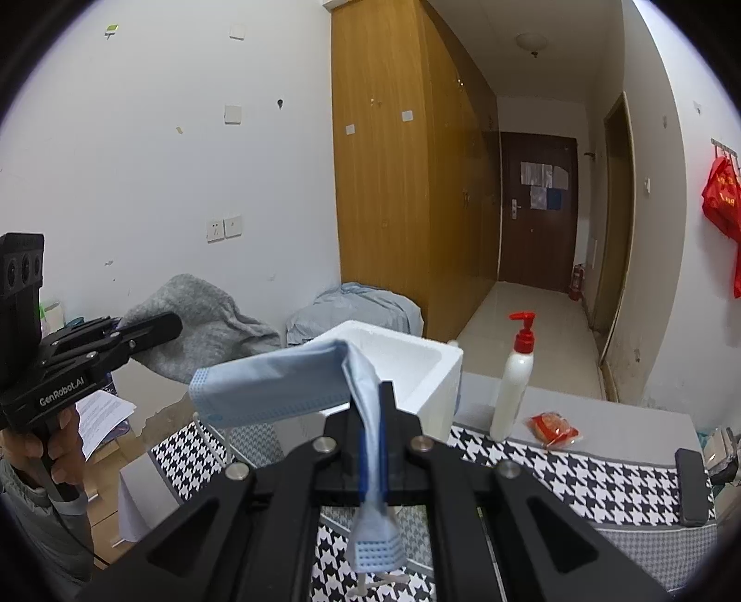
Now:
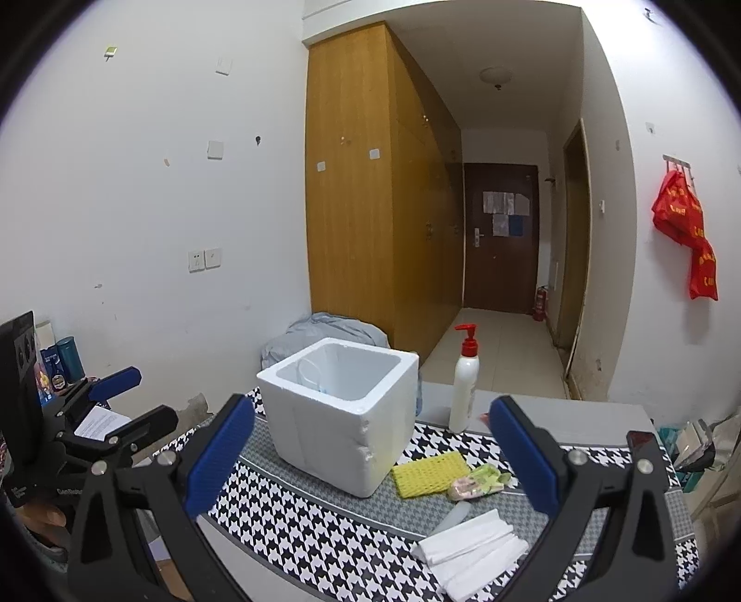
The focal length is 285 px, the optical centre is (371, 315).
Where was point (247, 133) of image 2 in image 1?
[267, 96]
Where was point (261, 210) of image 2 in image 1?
[286, 175]
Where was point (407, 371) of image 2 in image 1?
[450, 371]
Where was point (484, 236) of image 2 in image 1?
[521, 208]
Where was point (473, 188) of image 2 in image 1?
[510, 158]
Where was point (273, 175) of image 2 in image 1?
[298, 138]
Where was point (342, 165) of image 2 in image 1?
[372, 127]
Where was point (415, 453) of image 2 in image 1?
hidden
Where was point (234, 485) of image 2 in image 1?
hidden
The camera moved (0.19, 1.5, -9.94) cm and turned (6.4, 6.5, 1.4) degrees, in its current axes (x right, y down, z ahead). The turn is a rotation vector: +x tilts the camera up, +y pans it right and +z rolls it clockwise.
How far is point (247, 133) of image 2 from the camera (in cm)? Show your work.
Match in image 1: (267, 96)
Lens distortion: too large to triangulate
Depth by eye ≈ 115.6 cm
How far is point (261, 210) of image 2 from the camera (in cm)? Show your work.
Match in image 1: (286, 175)
Lens distortion: too large to triangulate
Depth by eye ≈ 136.9 cm
